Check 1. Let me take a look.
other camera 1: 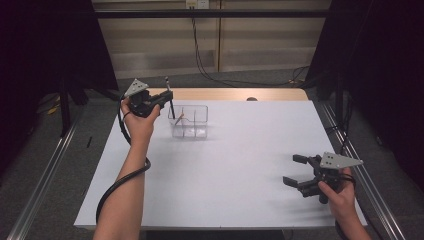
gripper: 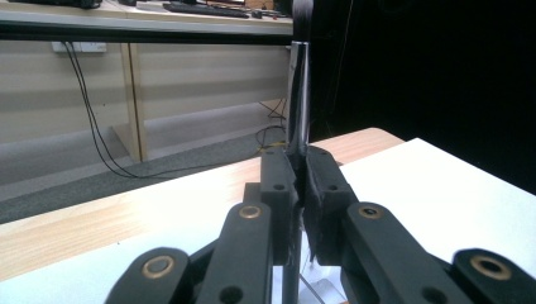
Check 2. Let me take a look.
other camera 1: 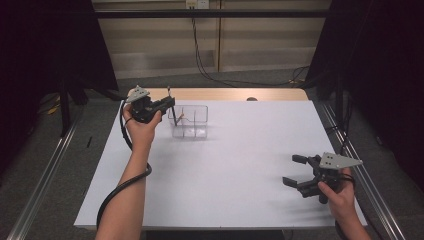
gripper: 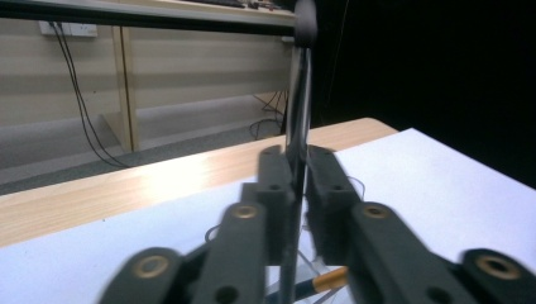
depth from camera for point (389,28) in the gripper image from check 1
approx. 1.25 meters
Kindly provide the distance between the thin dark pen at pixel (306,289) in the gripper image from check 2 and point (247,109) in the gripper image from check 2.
approx. 1.97 meters
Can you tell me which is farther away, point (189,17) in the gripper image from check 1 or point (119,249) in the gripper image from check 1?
point (189,17) in the gripper image from check 1
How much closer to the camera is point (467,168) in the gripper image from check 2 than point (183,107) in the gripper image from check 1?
0.99 meters
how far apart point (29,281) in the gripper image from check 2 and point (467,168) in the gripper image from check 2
approx. 0.62 meters
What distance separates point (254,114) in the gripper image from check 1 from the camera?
approx. 2.08 meters
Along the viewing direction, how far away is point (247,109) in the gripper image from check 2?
approx. 2.05 meters
